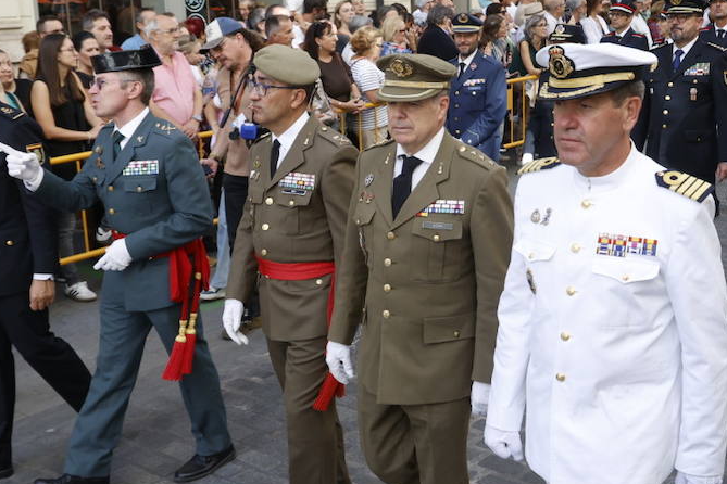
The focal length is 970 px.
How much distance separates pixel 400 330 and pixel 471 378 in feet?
1.05

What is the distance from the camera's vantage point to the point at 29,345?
5195 millimetres

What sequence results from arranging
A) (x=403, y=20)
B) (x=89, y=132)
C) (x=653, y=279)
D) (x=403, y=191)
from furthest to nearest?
(x=403, y=20) > (x=89, y=132) > (x=403, y=191) > (x=653, y=279)

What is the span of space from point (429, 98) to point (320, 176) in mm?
782

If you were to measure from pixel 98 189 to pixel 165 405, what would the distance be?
165 cm

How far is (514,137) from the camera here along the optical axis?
470 inches

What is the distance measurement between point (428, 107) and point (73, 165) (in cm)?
503

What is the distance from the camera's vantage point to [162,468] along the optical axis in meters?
5.22

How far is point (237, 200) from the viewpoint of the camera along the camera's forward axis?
705cm

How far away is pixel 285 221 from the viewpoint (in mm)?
4197

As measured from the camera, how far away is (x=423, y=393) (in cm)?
353

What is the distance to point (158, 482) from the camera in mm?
5064

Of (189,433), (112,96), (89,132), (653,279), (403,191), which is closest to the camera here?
(653,279)

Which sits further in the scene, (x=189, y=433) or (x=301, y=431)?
(x=189, y=433)

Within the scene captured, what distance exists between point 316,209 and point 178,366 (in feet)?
3.71

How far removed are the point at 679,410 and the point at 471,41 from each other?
6400mm

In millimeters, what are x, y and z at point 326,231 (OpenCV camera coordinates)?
(-152, -46, 4207)

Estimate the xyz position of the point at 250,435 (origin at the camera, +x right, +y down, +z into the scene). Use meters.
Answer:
(-0.61, 1.06, 5.50)

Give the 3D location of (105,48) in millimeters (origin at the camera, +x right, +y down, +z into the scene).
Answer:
(-2276, -1737, 8916)

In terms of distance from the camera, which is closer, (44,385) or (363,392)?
(363,392)

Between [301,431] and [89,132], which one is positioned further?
[89,132]

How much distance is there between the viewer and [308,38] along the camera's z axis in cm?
914

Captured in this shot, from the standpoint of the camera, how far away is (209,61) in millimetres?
9845
